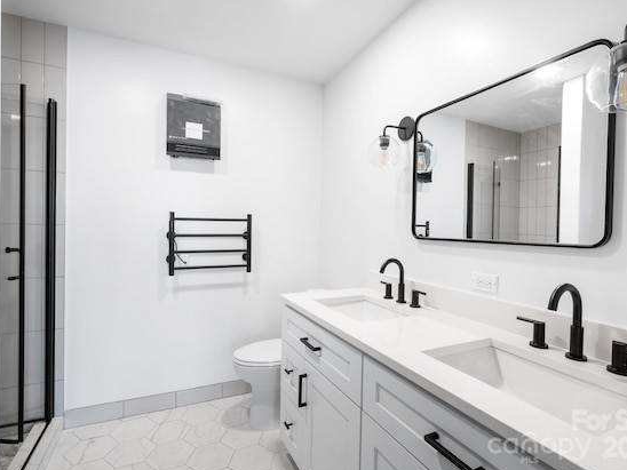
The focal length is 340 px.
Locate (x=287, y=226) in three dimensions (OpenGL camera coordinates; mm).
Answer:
(-207, 65, -2775)

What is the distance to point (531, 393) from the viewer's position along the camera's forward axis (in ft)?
3.47

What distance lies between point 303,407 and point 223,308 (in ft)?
3.81

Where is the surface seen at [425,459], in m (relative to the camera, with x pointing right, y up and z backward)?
(0.30, -0.59, -0.89)

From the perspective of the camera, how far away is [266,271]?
2702 millimetres

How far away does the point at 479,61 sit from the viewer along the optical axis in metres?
1.46

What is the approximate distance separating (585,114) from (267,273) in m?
2.17

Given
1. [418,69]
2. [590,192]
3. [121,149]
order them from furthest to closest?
[121,149] > [418,69] > [590,192]

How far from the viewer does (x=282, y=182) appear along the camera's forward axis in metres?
2.75

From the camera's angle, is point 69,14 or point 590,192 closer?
point 590,192

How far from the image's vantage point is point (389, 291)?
1863mm

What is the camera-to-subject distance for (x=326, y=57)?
2416 mm

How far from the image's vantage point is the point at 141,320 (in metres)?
2.34

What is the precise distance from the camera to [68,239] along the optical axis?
216 centimetres

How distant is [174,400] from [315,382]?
4.72ft

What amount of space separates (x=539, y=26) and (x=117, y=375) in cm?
292

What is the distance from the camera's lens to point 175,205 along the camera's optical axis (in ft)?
7.90

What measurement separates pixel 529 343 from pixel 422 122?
115cm

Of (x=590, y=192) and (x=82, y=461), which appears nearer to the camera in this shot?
(x=590, y=192)

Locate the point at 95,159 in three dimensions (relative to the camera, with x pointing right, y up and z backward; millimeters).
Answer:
(-1391, 483, -2214)

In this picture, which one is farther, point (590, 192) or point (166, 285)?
point (166, 285)

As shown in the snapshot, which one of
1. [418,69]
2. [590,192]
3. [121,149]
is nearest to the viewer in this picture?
[590,192]

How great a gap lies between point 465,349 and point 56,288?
7.55 ft
